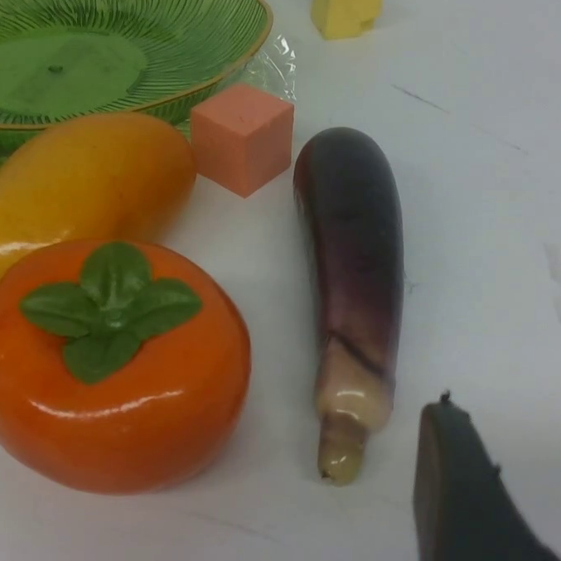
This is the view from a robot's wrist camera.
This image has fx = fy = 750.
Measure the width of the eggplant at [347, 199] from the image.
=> Around 31 mm across.
